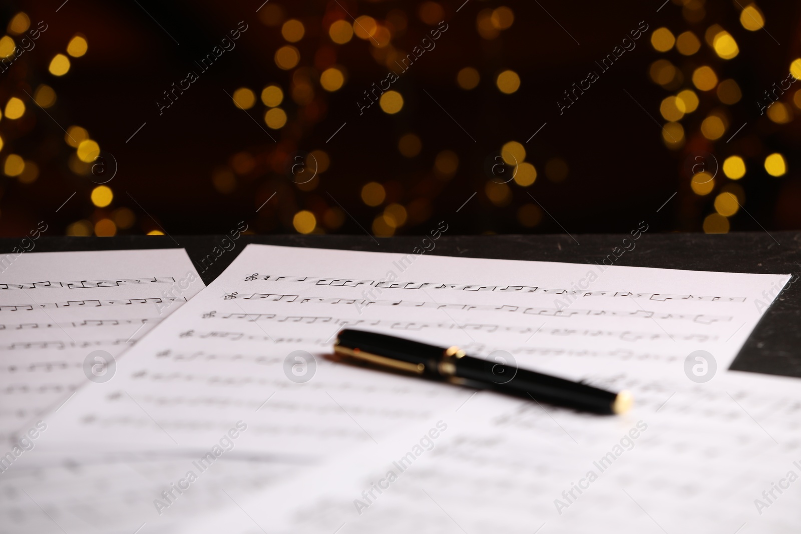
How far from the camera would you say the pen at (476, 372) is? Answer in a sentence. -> The depth of the pen at (476, 372) is 0.374 metres.
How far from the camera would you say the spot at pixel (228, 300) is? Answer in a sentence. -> The depth of the spot at pixel (228, 300) is 0.451 metres.
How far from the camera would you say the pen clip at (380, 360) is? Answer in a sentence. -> The depth of the pen clip at (380, 360) is 0.391 metres.
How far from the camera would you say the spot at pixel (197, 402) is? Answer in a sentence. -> The depth of the spot at pixel (197, 402) is 0.371 metres.
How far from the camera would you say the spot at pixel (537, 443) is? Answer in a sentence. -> The depth of the spot at pixel (537, 443) is 0.346 metres.
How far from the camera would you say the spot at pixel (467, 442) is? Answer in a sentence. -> The depth of the spot at pixel (467, 442) is 0.348 metres.
